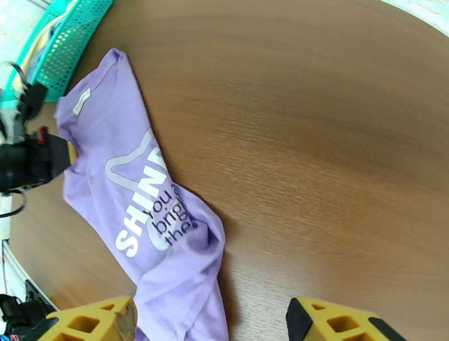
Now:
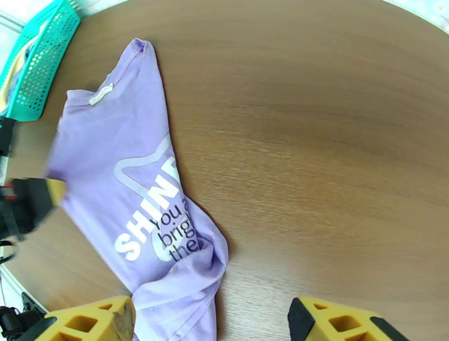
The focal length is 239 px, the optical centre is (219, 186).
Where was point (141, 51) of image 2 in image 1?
moved
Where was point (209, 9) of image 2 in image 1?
[258, 6]
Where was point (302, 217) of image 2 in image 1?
[341, 238]
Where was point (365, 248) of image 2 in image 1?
[393, 273]
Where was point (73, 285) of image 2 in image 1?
[83, 281]
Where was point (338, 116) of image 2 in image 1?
[385, 138]
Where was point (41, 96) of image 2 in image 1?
[64, 76]
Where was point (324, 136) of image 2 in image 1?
[370, 157]
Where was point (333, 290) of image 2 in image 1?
hidden
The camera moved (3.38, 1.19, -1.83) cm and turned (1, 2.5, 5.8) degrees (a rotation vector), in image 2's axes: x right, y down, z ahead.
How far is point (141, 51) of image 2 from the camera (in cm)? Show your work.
Match in image 1: it moved, so can't triangulate
Estimated depth ≈ 30.4 cm
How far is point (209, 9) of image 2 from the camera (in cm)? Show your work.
Match in image 1: (258, 6)
Lens distortion: too large to triangulate
Estimated depth ≈ 29.1 cm
